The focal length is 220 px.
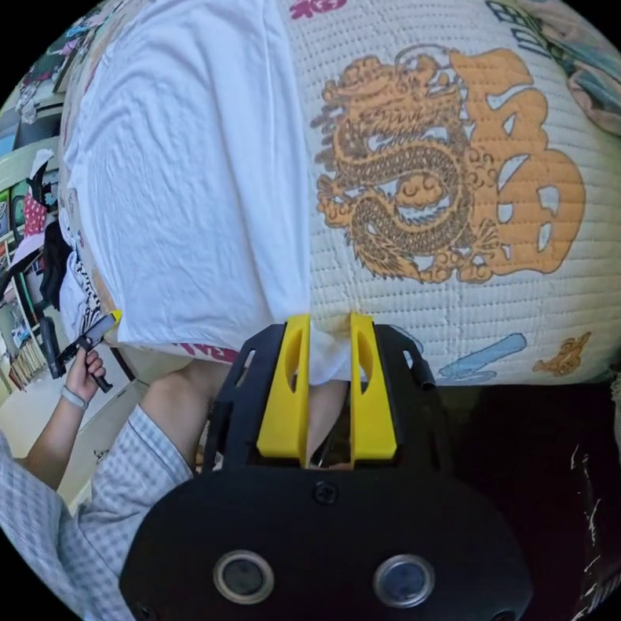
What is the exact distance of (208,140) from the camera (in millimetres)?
152

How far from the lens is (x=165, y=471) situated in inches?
10.67

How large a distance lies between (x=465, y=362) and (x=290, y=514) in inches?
6.76

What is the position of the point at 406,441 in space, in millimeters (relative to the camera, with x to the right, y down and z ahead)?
(29, 40, 56)

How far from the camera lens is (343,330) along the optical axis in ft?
0.585

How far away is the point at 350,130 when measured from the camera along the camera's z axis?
0.375 ft

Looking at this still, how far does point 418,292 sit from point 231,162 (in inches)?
6.93

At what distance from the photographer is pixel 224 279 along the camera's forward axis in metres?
0.210

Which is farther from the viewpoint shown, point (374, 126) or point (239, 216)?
point (239, 216)

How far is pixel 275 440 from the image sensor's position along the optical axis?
2.39 inches

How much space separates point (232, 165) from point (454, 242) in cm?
17.4

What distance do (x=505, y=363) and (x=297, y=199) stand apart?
208mm

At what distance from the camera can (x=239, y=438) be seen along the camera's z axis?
0.061 m

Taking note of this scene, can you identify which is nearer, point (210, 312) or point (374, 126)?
point (374, 126)

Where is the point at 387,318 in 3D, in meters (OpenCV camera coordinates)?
(0.058, 0.006, 0.160)

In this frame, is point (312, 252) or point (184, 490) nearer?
point (184, 490)

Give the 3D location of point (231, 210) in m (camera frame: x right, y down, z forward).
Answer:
(-0.069, -0.085, 0.174)

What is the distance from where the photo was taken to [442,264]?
127 mm

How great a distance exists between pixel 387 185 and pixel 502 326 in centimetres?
12.7

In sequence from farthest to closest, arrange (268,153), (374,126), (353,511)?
(268,153)
(374,126)
(353,511)

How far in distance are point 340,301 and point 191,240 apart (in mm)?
164

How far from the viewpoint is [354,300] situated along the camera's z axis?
165 millimetres

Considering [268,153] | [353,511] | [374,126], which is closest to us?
[353,511]
